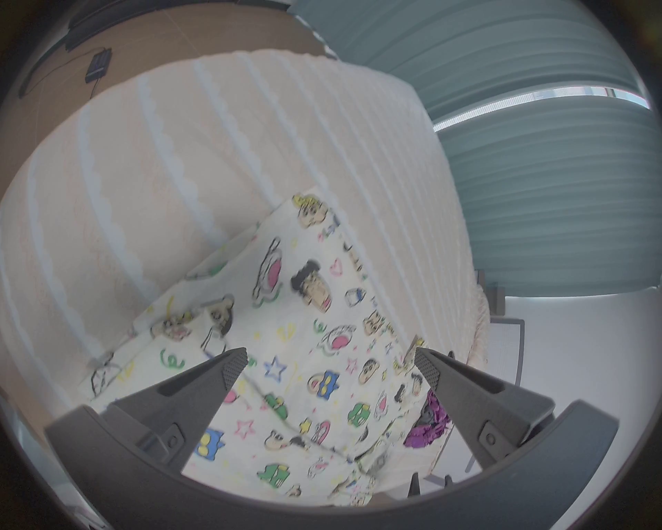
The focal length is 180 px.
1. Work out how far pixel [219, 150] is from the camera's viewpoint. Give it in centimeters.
14.7 cm
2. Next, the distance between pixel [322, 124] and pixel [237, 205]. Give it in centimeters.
20.0 cm
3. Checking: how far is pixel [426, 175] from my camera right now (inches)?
20.4 in
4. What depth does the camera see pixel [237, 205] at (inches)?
6.3 in
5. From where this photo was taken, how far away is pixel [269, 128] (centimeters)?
18.3 cm
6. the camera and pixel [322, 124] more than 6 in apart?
Yep
